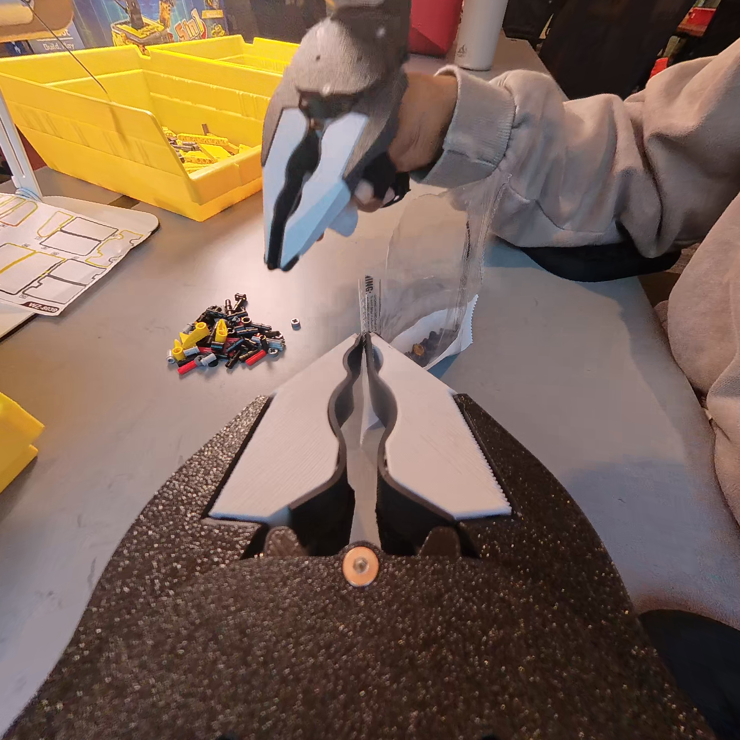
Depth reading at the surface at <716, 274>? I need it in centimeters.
~23 cm
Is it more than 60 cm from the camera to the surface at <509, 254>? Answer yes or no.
no
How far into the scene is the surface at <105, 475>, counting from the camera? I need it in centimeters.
~18 cm
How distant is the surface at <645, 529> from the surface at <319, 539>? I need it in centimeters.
~19 cm
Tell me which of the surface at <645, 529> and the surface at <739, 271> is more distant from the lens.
the surface at <739, 271>
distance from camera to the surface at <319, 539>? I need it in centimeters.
~16 cm
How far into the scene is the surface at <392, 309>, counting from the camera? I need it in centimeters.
~11 cm
